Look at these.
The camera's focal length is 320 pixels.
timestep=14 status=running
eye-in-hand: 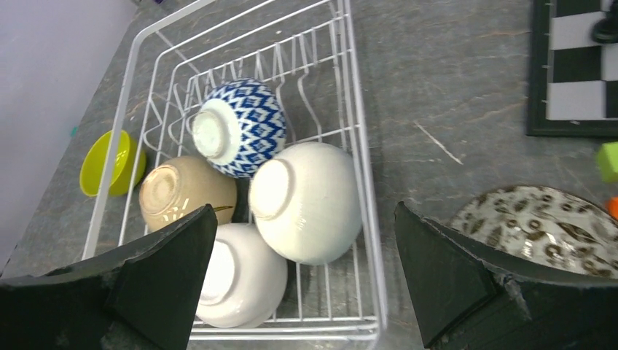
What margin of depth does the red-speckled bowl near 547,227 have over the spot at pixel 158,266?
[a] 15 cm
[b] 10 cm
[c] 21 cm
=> [a] 15 cm
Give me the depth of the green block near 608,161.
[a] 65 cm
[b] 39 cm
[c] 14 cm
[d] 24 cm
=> [d] 24 cm
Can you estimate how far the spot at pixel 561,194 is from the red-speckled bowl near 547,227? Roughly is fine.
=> 4 cm
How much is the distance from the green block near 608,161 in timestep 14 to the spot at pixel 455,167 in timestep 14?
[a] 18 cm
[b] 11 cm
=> [b] 11 cm
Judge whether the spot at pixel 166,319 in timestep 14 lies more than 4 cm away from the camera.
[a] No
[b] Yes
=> [b] Yes
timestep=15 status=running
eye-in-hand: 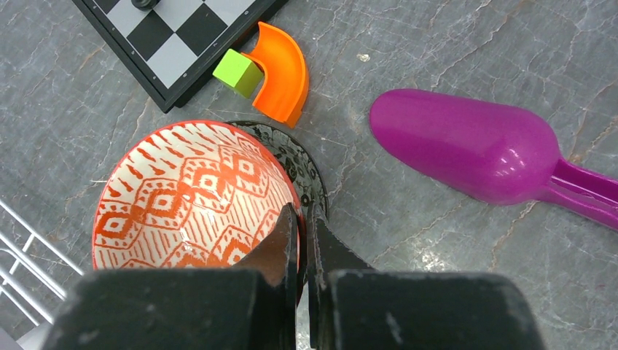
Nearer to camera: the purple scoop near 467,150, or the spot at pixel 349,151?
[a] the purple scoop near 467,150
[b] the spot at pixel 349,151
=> [a] the purple scoop near 467,150
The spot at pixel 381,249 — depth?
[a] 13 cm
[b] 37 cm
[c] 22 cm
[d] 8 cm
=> [c] 22 cm
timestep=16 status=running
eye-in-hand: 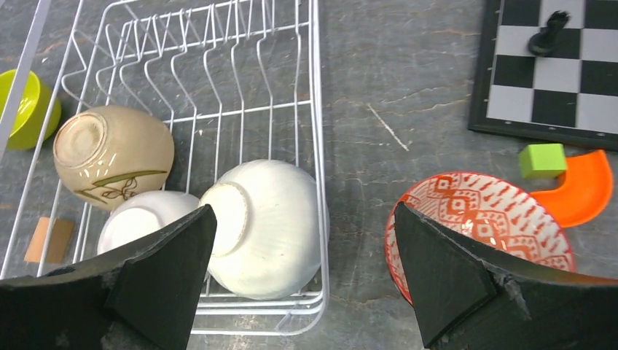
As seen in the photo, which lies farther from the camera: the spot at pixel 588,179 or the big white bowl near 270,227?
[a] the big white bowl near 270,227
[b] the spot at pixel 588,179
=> [b] the spot at pixel 588,179
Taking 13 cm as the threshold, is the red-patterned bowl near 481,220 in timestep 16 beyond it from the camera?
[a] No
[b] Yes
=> [b] Yes
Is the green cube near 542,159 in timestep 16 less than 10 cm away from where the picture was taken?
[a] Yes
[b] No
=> [b] No
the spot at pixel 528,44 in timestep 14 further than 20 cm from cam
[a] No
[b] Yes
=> [b] Yes
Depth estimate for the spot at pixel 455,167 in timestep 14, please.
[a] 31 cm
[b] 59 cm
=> [a] 31 cm
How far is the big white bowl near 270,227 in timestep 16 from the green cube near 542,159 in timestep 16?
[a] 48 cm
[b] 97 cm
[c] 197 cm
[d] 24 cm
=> [d] 24 cm
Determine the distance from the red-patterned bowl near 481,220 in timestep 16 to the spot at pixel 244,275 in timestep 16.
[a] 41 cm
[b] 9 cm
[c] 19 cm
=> [c] 19 cm
